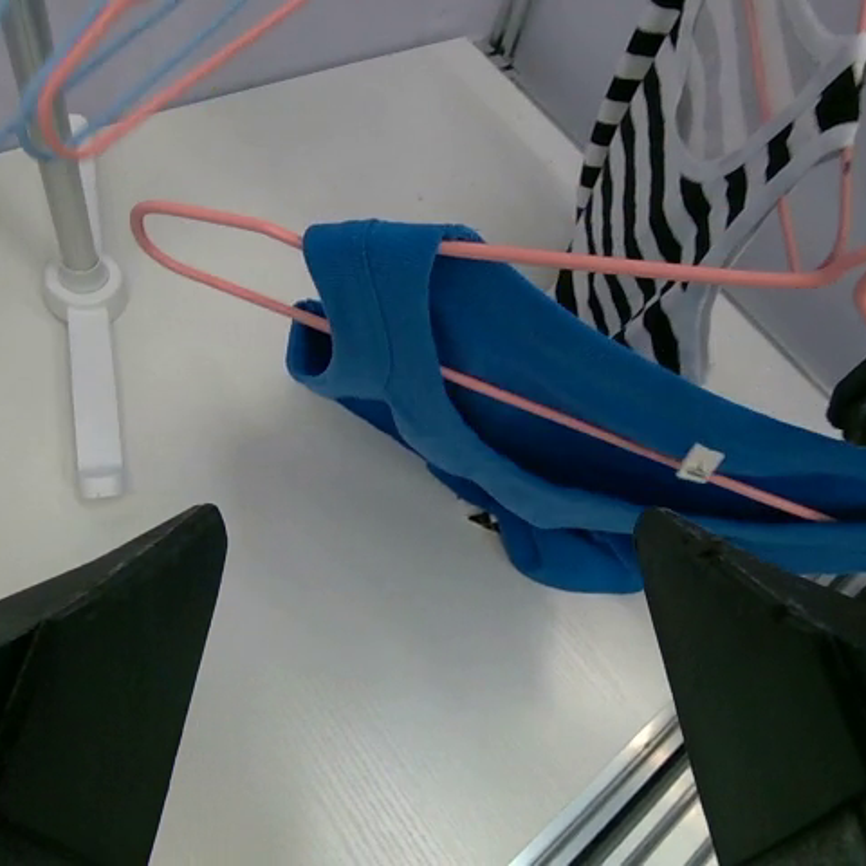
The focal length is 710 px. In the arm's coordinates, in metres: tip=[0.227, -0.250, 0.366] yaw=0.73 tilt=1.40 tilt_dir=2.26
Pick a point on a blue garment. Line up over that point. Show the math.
Blue garment: pixel (569, 495)
Where the gripper would land: (307, 743)
Offset right in the picture ≈ 0.088 m
Offset up in the picture ≈ 0.077 m
Picture right, in the arm's axes = (cos(yaw), sin(yaw)) = (cos(0.73), sin(0.73)) = (0.745, 0.667)
Picture up, in the arm's axes = (-sin(yaw), cos(yaw)) = (-0.667, 0.745)
Move = offset right × picture right + offset up × picture up = 0.088 × (0.745, 0.667) + 0.077 × (-0.667, 0.745) = (0.014, 0.116) m
Target = tip + move = (0.227, -0.250) + (0.014, 0.116) = (0.241, -0.134) m
Length of the move = √(0.014² + 0.116²) = 0.117 m
Lined up already (within 0.02 m)? 0.117 ≥ 0.02, so no
